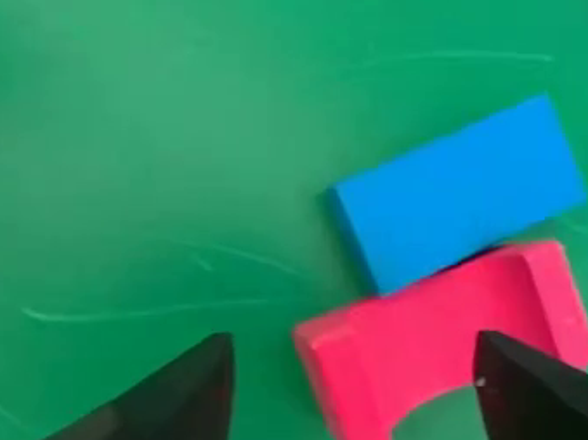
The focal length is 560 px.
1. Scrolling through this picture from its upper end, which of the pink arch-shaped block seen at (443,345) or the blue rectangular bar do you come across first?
the blue rectangular bar
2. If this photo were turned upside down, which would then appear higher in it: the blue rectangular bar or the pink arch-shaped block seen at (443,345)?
the pink arch-shaped block
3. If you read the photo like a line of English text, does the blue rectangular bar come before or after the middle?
after
